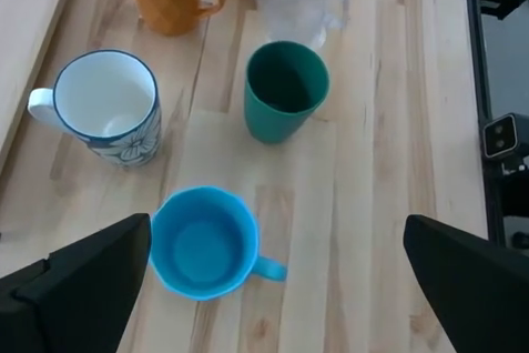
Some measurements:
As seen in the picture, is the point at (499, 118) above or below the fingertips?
Above.
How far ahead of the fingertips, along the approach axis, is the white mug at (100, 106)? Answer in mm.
~217 millimeters.
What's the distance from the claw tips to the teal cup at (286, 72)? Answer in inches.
~11.5 inches.
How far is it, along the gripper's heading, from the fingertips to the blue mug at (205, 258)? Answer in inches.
~8.4 inches.
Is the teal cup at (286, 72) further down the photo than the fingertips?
No.
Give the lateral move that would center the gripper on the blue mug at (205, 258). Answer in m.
0.053 meters to the left.
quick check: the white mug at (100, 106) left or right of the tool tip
Left.
